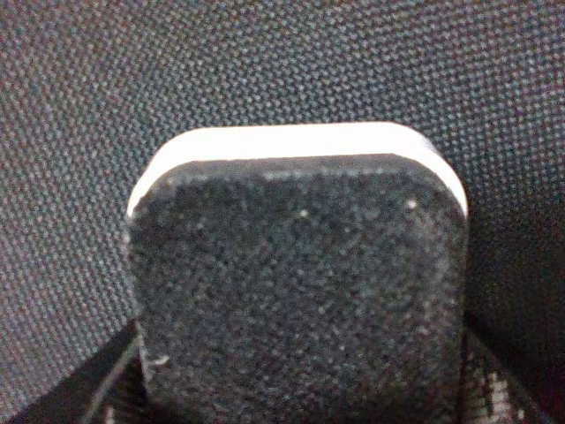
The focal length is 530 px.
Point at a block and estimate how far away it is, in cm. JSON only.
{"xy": [300, 266], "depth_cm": 8.7}
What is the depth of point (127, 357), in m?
0.096
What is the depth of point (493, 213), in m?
0.117
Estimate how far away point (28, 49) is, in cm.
10.9
